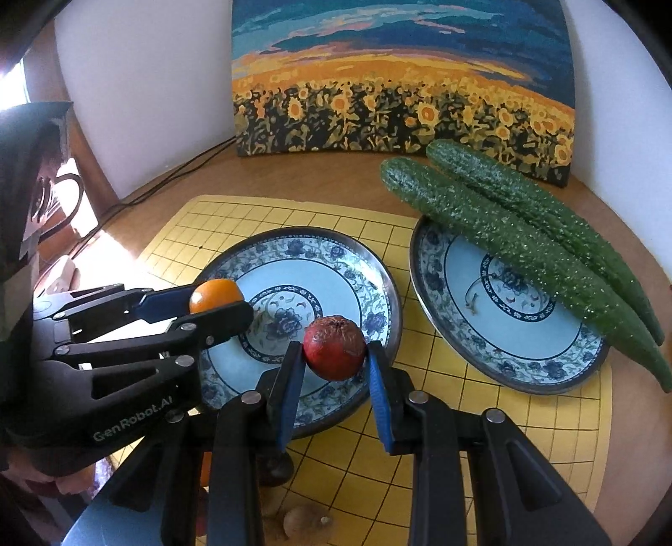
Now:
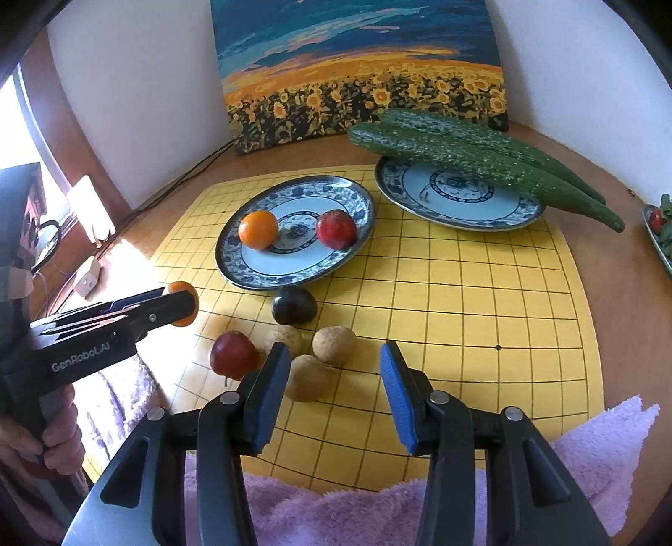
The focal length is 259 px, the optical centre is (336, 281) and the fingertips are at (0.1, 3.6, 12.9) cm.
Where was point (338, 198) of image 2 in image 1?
[350, 277]
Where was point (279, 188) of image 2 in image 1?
[270, 237]
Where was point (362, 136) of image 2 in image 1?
[401, 182]
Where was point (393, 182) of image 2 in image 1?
[432, 265]
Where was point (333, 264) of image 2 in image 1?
[325, 413]
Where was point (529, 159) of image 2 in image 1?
[598, 266]
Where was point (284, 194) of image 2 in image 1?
[276, 248]
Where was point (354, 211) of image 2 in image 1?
[369, 311]
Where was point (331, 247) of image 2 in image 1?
[325, 378]
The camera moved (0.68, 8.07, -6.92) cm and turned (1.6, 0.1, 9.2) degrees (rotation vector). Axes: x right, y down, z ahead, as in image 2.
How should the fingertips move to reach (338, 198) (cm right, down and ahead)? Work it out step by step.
Match in image 1: (350, 277)
Lens distortion: small
Without the rotation = (350, 277) rotated by (-1.6, -0.1, -9.2) degrees = (349, 282)
Parallax in y = 282 - 198 = 84 px
Pixels from centre = 282 - 281 = 1 px
Depth = (focal length * move down - pixels from centre * move ahead) / parallax = (259 * 8.07 - 1 * (-6.92)) / 84 = (2090.13 - (-6.92)) / 84 = 2097.05 / 84 = 25.0 cm
Right of the camera: about 0.2 cm
Down from the camera: about -8.3 cm
Offset = (right, down, depth) - fingertips = (0.2, -8.3, 25.0) - (0.1, 3.6, 12.9) = (0.1, -11.9, 12.1) cm
Between the fingers? no
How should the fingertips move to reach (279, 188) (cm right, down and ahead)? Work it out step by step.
Match in image 1: (270, 237)
Lens distortion: too large to triangulate
Estimated depth: about 26.4 cm
Right of the camera: about -6.3 cm
Down from the camera: about -10.2 cm
Offset = (right, down, depth) - fingertips = (-6.3, -10.2, 26.4) - (0.1, 3.6, 12.9) = (-6.4, -13.8, 13.5) cm
Between the fingers? no
